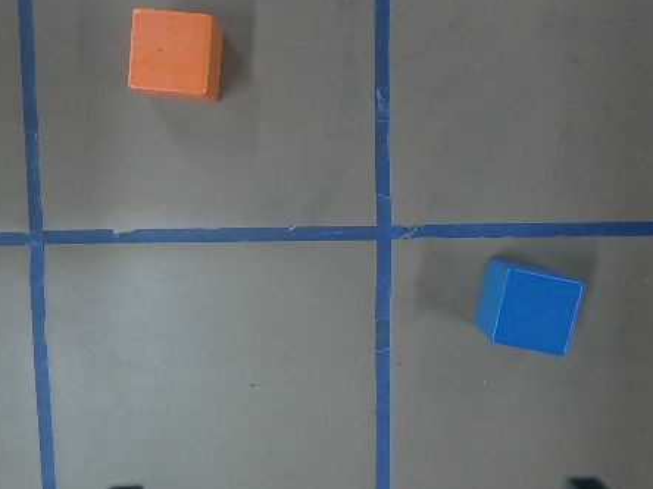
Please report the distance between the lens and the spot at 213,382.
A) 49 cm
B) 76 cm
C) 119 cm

A)

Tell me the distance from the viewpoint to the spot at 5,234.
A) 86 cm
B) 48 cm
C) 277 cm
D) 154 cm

B)

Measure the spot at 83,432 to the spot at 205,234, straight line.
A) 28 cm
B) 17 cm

B)

